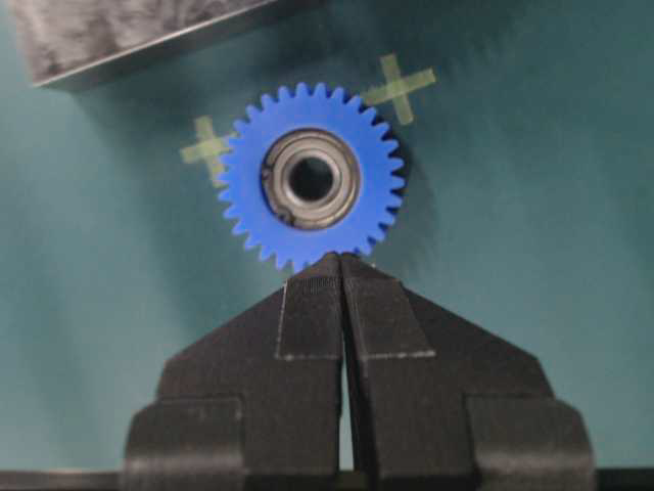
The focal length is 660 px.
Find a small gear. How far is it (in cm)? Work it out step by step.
Pixel: (312, 177)
Opposite edges: (218, 196), (391, 154)
Apparent size = sqrt((391 - 218)**2 + (196 - 154)**2) = 178 px
Actual size ~ 5.9 cm
Distance = focal length * actual size / apparent size = 660 * 5.9 / 178 = 21.9 cm
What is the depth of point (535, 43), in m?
0.218
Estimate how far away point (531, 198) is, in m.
0.224
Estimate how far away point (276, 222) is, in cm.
22.2
